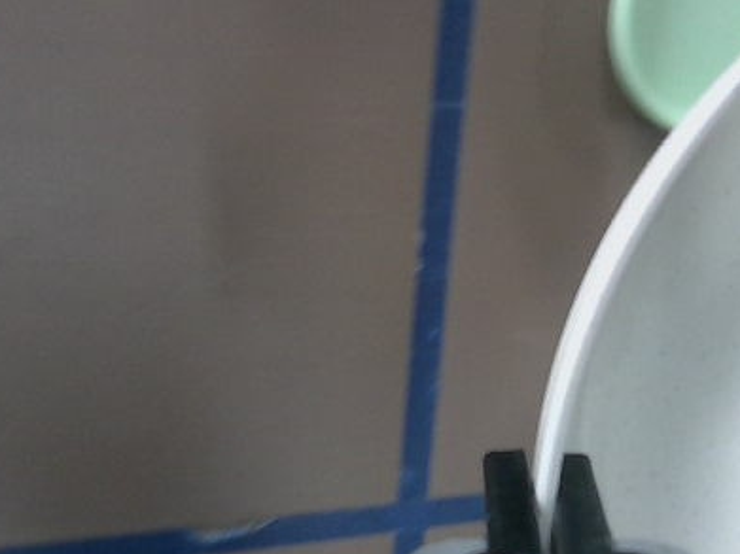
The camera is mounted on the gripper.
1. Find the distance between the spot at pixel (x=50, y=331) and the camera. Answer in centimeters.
22.6cm
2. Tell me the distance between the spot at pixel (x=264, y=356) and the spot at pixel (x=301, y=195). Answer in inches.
1.7in
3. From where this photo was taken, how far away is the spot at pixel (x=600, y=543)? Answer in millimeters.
120mm
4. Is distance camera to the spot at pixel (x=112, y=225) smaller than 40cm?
Yes
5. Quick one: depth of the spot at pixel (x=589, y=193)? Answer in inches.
9.7in
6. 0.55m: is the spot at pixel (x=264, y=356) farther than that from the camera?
No
